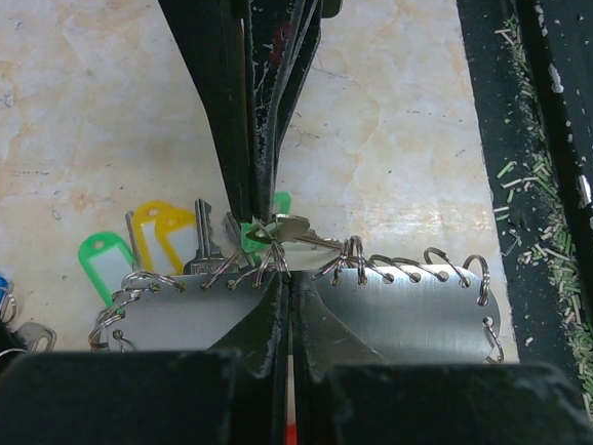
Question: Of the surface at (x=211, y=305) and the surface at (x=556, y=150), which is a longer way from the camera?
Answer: The surface at (x=556, y=150)

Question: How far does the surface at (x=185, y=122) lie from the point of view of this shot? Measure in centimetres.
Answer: 22.1cm

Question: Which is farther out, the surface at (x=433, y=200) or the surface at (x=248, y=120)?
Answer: The surface at (x=433, y=200)

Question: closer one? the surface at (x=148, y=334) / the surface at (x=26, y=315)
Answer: The surface at (x=148, y=334)

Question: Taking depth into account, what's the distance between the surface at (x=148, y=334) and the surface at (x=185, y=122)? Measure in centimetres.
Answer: 12.2cm

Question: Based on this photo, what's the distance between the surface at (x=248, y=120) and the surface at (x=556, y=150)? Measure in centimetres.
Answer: 17.9cm

